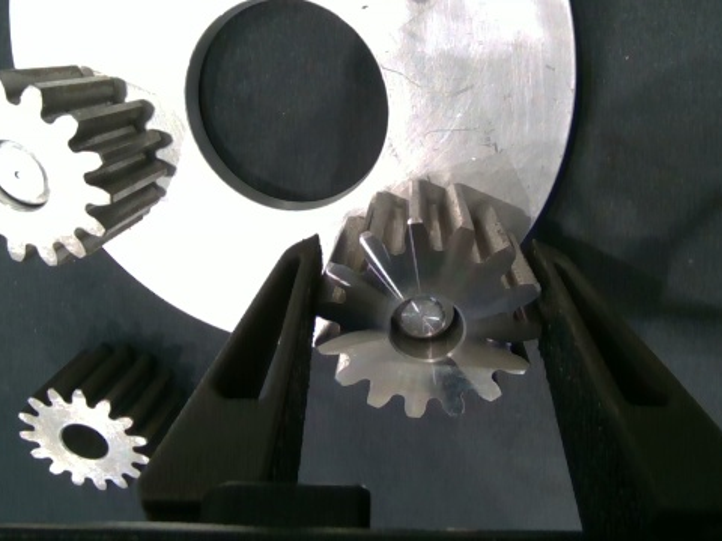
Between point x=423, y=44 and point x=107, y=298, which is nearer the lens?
point x=423, y=44
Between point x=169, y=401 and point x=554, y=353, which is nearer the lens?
point x=554, y=353
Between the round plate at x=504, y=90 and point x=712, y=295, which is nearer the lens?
round plate at x=504, y=90
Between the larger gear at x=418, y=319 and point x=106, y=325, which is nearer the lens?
larger gear at x=418, y=319
